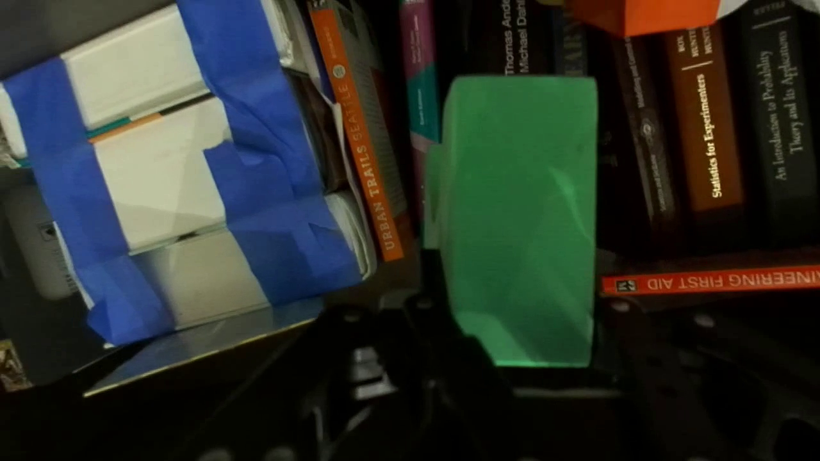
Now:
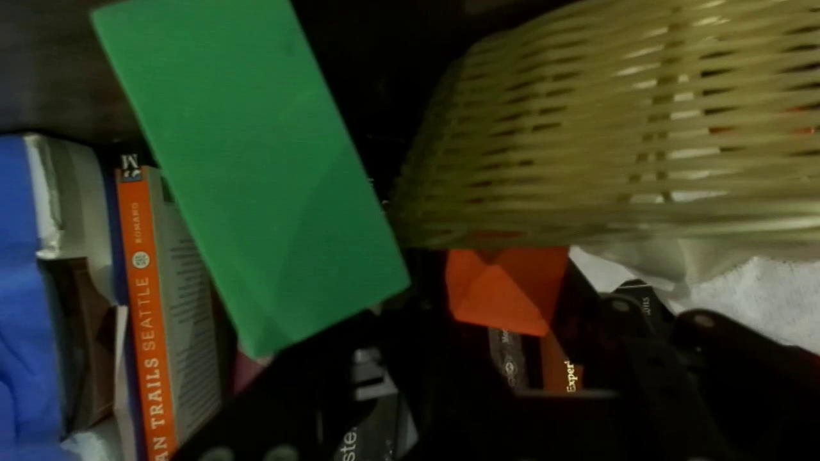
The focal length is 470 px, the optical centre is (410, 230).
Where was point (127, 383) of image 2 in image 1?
[348, 163]
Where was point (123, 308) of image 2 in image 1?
[336, 106]
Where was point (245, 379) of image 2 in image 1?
[423, 169]
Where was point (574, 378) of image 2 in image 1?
[712, 125]
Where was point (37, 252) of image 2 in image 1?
[280, 60]
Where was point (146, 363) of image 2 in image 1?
[358, 150]
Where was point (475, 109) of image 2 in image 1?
out of view
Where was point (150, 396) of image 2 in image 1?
[365, 173]
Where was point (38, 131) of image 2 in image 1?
out of view
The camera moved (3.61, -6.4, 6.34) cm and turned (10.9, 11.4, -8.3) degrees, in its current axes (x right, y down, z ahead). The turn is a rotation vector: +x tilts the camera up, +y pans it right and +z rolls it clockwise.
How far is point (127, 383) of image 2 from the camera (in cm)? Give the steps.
Same point in image 1: (348, 163)
Lens distortion: small
With the camera's turn undone = (348, 163) rotated by (-10.9, -11.4, 8.3) degrees = (255, 236)
Disparity in y = 236 - 383 = -147 px
Pixels from centre = 236 - 230 = 6 px
Depth = (focal length · move down - pixels from centre · move ahead) / disparity = (470 · (-6.4) - 6 · 6.34) / (-147) = (-3008 - 38.04) / (-147) = -3046.04 / (-147) = 20.7 cm
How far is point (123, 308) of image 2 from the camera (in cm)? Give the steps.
Same point in image 1: (336, 106)
Lens distortion: small
With the camera's turn undone = (336, 106) rotated by (-10.9, -11.4, 8.3) degrees = (253, 178)
Disparity in x = 253 - 123 = 130 px
Pixels from centre = 253 - 410 = -157 px
Depth = (focal length · move right - pixels from centre · move ahead) / disparity = (470 · 3.61 - (-157) · 6.34) / 130 = (1696.7 - (-995.38)) / 130 = 2692.08 / 130 = 20.7 cm
